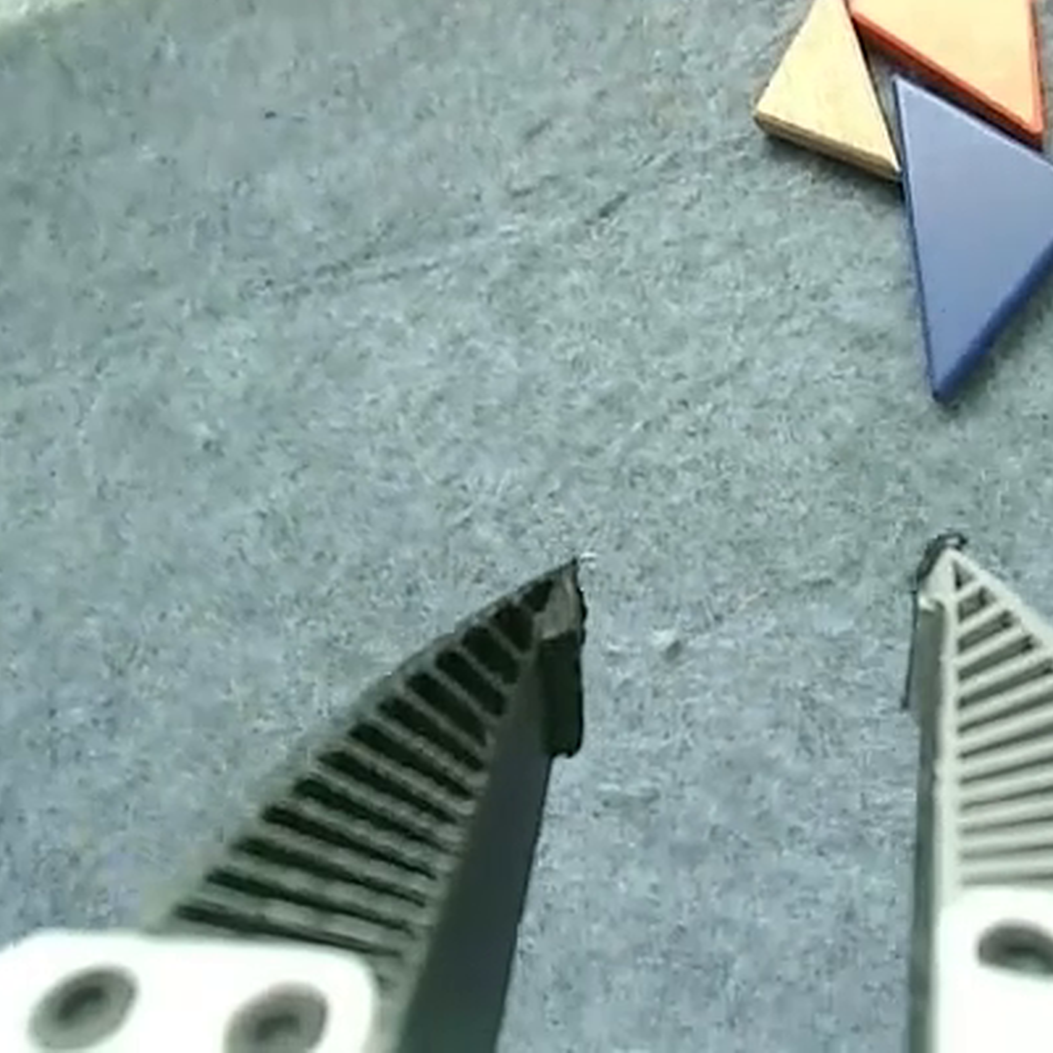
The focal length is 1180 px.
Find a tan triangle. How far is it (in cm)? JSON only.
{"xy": [815, 106], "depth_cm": 23.4}
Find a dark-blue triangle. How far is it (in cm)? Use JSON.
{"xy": [996, 211], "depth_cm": 21.9}
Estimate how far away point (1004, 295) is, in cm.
21.5
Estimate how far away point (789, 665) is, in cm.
22.1
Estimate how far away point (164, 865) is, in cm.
26.1
